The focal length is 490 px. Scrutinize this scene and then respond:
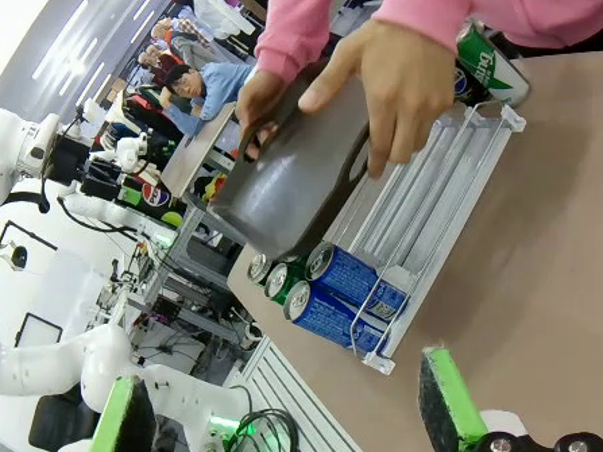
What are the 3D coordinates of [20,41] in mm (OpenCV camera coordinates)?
(-2552, -1682, 3717)

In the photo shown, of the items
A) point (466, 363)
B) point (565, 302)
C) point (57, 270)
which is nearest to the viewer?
point (565, 302)

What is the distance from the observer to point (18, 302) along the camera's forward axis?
314.1 cm

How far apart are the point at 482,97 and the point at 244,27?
424.4cm

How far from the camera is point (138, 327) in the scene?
340.8 cm

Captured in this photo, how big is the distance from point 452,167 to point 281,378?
0.63 metres

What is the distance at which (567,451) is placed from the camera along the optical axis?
88 mm

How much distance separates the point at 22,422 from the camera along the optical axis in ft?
11.06

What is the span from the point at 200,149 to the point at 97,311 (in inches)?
44.79

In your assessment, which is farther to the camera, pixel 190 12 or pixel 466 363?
pixel 190 12

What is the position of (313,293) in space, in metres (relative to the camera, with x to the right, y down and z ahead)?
(0.014, 0.077, 0.558)

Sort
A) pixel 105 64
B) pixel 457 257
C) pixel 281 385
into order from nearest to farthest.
1. pixel 457 257
2. pixel 281 385
3. pixel 105 64

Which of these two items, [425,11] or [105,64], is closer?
[425,11]

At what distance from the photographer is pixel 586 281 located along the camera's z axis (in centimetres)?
41.7

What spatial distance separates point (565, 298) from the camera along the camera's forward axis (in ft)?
1.41

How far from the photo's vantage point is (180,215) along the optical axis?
2.89 meters

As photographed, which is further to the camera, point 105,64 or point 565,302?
point 105,64

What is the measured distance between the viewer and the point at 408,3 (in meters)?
0.39

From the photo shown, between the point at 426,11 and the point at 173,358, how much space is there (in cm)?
351.5

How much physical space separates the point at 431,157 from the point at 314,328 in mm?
337

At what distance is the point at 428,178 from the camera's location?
71.7 centimetres

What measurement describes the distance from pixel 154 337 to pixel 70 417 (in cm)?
94.5

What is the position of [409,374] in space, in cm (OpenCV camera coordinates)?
(12.8, 17.7, 55.8)
